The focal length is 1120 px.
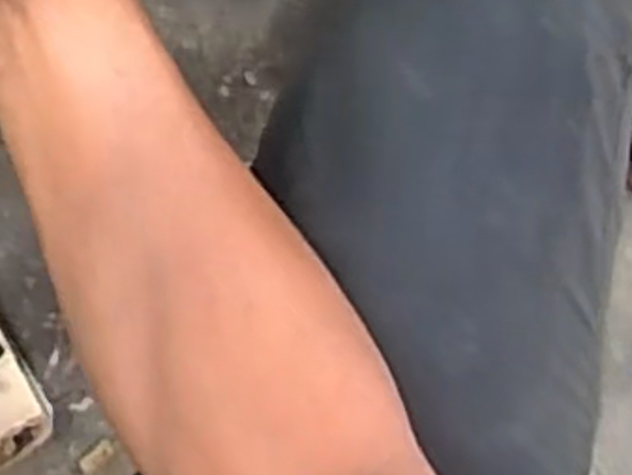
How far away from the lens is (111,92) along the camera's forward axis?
1.168ft

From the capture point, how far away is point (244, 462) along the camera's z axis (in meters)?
0.372

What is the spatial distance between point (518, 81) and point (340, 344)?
103 mm

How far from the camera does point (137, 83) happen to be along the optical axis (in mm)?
359

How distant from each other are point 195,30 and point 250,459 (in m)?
0.461

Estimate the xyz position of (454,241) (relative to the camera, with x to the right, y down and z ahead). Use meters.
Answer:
(0.045, 0.001, 0.395)

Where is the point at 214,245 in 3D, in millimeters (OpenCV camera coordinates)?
(-33, 2, 363)

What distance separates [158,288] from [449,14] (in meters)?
0.132

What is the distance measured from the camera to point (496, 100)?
0.382m

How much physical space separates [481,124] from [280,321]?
93 millimetres

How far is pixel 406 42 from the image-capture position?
15.21 inches

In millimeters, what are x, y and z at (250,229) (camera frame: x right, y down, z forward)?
(-22, -3, 370)

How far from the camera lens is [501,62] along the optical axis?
0.379 meters

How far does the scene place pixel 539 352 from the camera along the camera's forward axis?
0.405 m

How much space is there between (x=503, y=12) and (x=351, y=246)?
0.310 ft

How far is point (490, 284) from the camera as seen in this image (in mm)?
396

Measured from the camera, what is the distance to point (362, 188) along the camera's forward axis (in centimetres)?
40.0
